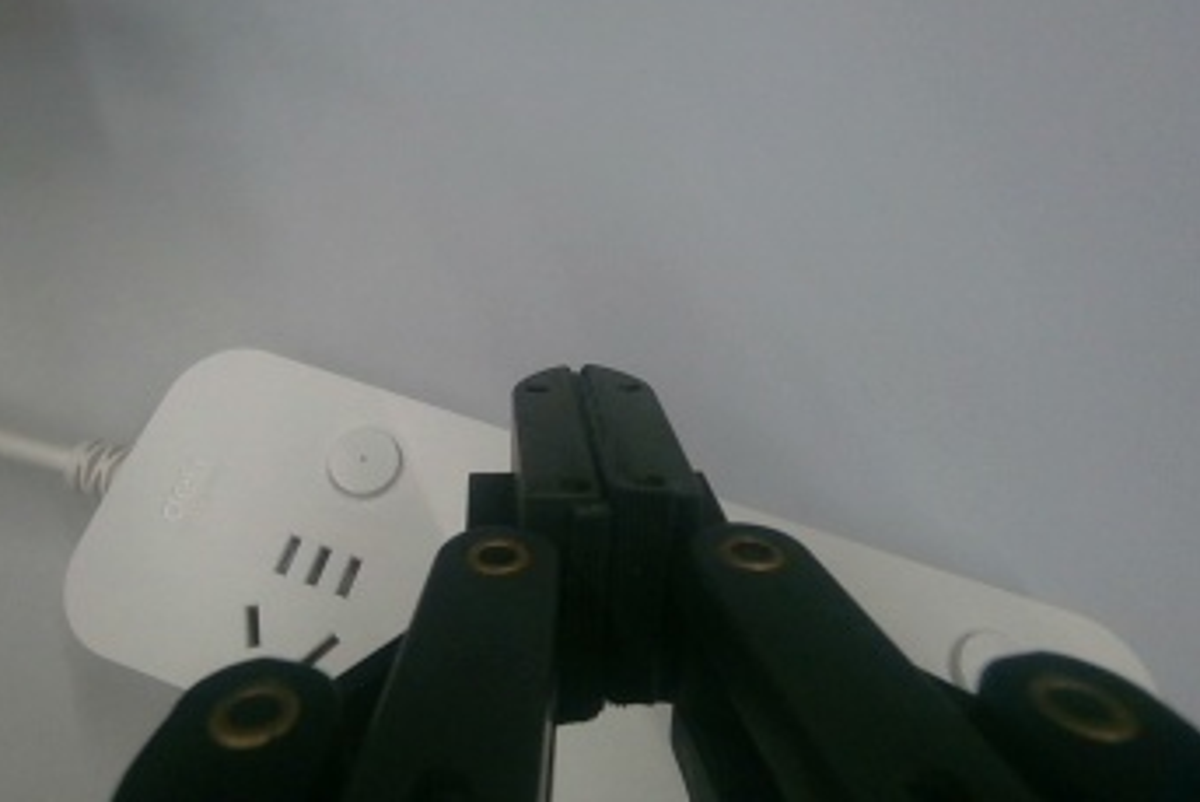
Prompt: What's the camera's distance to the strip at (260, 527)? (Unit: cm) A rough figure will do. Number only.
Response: 15

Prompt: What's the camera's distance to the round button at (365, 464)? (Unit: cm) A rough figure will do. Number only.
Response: 16

